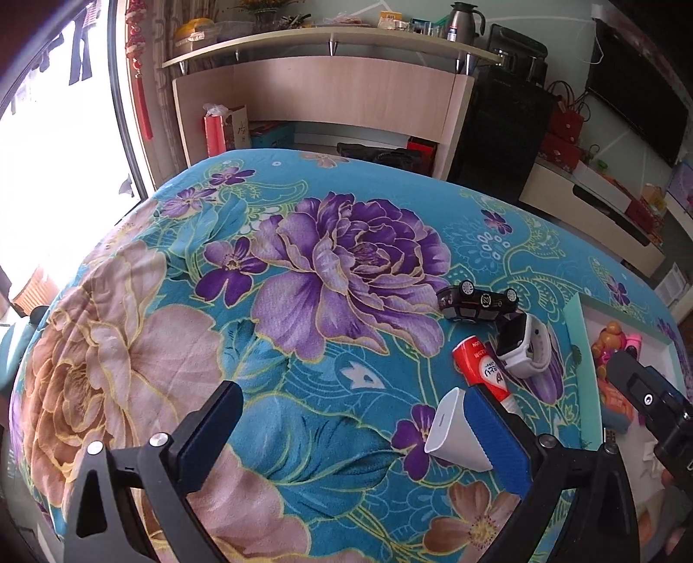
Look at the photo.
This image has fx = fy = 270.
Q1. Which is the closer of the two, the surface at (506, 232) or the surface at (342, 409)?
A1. surface at (342, 409)

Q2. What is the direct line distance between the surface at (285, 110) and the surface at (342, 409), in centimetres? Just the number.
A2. 155.1

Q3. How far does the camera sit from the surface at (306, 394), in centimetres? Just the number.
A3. 15.9

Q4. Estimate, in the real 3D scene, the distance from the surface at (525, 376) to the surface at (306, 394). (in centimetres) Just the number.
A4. 16.5

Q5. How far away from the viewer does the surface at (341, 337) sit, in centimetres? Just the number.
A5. 18.8

